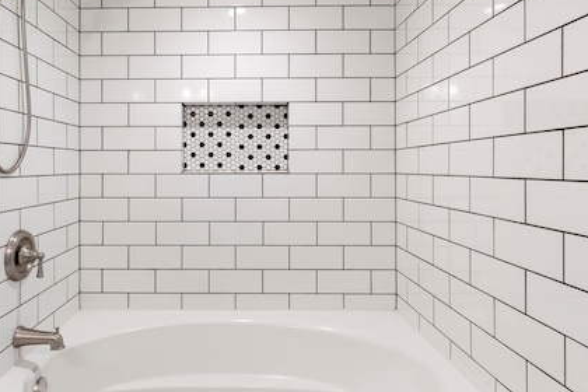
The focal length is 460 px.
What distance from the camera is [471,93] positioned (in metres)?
1.34

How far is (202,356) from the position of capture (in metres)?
1.92

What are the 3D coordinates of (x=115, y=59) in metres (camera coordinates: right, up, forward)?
(-0.78, 0.60, 1.91)

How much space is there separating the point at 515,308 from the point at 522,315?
0.03m

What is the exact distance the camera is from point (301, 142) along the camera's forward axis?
201 centimetres

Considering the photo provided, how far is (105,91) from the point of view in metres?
1.92

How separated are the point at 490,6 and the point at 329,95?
0.87 metres

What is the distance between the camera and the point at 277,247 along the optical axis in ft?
6.65

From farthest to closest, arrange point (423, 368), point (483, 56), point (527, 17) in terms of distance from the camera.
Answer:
point (423, 368) > point (483, 56) > point (527, 17)

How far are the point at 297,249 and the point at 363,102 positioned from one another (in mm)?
700

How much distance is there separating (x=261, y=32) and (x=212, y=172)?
25.3 inches

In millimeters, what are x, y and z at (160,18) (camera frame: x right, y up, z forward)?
(-583, 772, 1913)

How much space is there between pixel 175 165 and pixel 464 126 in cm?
116

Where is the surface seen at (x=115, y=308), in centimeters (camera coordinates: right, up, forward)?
(-79, -49, 199)

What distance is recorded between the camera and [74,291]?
6.25 ft

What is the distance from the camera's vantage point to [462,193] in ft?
4.63

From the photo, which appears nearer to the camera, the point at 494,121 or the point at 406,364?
the point at 494,121

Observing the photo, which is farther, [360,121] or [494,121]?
[360,121]

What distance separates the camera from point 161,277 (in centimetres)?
199

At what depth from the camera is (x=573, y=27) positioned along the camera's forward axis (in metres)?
0.93

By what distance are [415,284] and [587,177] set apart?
1024mm

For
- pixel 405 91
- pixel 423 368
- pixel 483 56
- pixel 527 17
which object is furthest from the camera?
pixel 405 91

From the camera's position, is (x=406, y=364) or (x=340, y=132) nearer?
(x=406, y=364)
